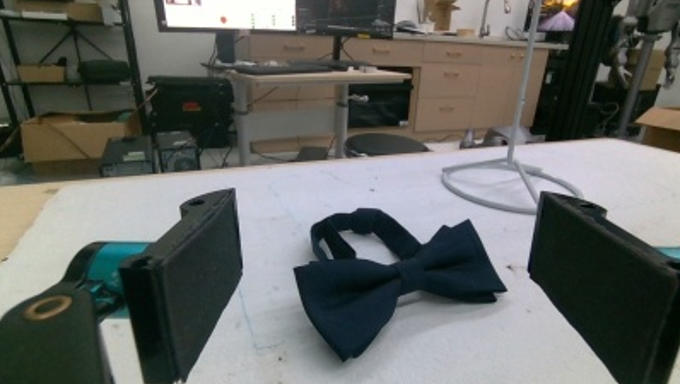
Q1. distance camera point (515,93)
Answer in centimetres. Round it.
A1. 325 centimetres

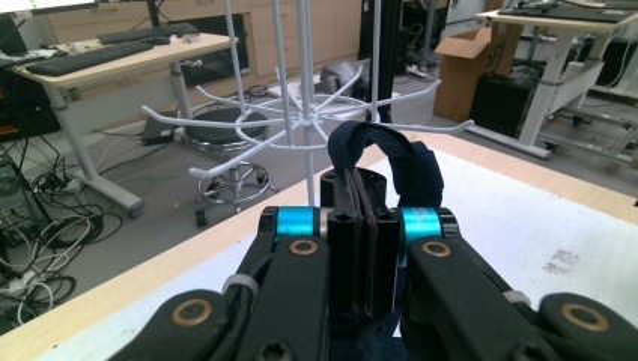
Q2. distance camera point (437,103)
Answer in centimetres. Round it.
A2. 224 centimetres

